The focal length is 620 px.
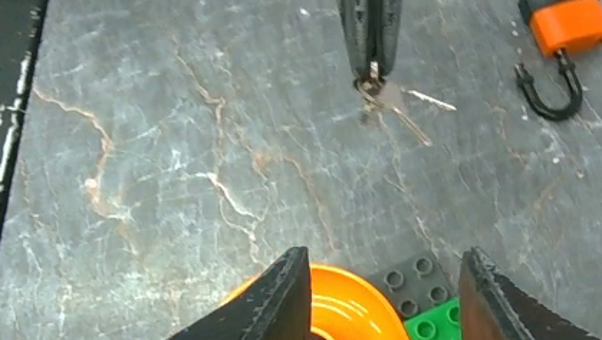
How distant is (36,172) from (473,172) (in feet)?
0.79

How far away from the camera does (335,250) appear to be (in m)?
0.32

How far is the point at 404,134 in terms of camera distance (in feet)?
1.14

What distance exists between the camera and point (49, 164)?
0.36 meters

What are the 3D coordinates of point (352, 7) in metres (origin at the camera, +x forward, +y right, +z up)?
(0.183, 0.016, 0.047)

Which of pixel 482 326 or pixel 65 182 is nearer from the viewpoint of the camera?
pixel 482 326

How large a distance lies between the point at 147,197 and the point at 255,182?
5.8 centimetres

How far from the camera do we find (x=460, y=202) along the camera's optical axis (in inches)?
12.84

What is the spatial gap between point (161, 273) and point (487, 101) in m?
0.20

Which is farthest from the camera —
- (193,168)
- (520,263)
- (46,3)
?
(46,3)

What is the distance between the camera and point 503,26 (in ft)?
1.23

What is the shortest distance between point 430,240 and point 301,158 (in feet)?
0.28

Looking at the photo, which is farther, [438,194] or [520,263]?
[438,194]

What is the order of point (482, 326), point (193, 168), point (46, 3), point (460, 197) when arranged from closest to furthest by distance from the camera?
point (482, 326), point (460, 197), point (193, 168), point (46, 3)

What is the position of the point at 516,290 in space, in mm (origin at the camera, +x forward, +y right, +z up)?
(106, 38, -22)

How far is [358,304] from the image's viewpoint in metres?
0.28

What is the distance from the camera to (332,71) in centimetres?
37.3

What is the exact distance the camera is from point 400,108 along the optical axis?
0.36 m

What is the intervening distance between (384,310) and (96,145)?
19.1cm

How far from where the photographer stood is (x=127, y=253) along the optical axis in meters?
0.34

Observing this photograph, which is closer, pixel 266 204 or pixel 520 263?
pixel 520 263

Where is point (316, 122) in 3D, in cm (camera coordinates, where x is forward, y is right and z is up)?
(35.8, 1.0, 2.7)

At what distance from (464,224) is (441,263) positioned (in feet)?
0.08
